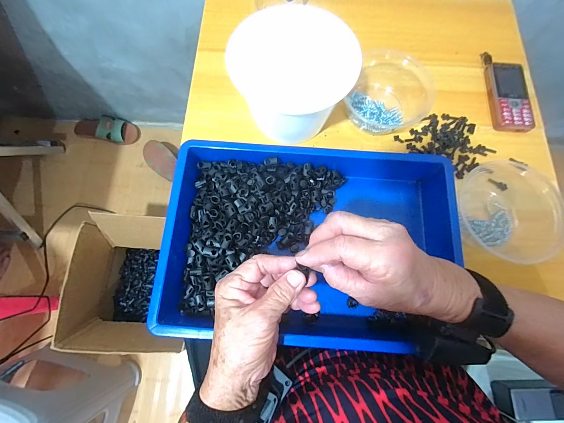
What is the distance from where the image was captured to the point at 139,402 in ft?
2.540

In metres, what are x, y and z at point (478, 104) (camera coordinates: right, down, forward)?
(0.338, -0.185, 0.462)

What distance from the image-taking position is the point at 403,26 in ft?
1.686

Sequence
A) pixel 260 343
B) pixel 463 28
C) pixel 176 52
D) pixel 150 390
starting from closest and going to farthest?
pixel 260 343 < pixel 463 28 < pixel 176 52 < pixel 150 390

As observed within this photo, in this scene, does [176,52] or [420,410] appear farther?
[176,52]

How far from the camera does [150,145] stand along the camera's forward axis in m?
0.934

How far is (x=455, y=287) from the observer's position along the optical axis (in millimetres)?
242

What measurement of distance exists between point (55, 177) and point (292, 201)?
103.2 centimetres

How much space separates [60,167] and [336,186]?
1061 millimetres

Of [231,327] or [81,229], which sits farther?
[81,229]

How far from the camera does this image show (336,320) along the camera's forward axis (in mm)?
361

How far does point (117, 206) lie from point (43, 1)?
565mm

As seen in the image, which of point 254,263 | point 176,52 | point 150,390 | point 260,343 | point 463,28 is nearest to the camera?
point 260,343

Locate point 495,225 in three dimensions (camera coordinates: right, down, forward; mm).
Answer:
(315, 20, 395)

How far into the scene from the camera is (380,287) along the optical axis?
231 mm

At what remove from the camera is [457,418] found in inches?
8.96

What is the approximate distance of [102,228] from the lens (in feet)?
2.339

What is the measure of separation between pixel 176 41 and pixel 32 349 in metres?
0.950

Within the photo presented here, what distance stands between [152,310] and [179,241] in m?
0.094

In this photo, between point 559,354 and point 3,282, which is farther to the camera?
point 3,282

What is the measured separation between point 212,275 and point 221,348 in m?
0.120

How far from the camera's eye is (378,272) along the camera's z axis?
0.703 feet

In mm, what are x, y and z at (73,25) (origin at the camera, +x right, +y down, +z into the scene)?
(-498, -445, 641)
